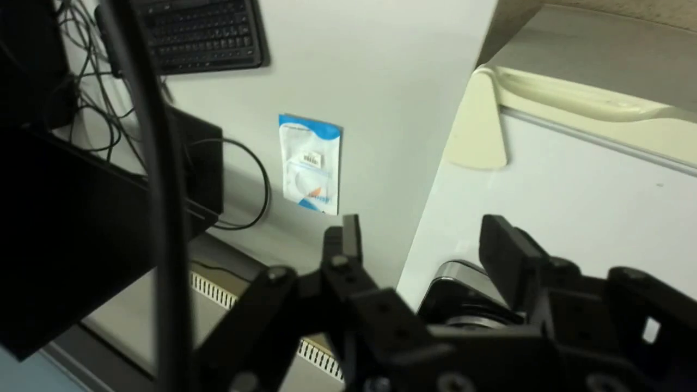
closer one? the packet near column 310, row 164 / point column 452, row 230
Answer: Closer: point column 452, row 230
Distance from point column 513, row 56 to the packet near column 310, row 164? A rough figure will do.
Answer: Best guess: 425 mm.
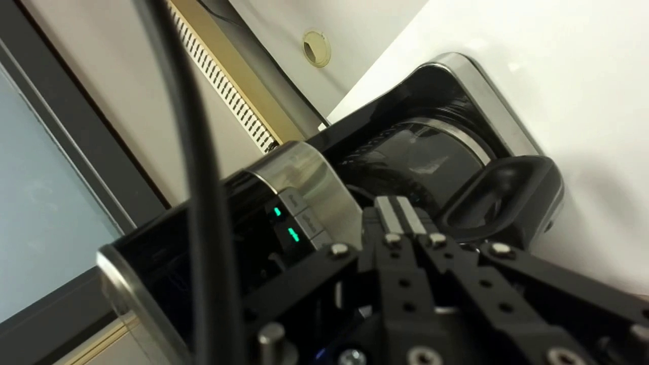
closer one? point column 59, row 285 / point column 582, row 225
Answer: Closer: point column 582, row 225
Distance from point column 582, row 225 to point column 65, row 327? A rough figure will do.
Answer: Best guess: 739 mm.
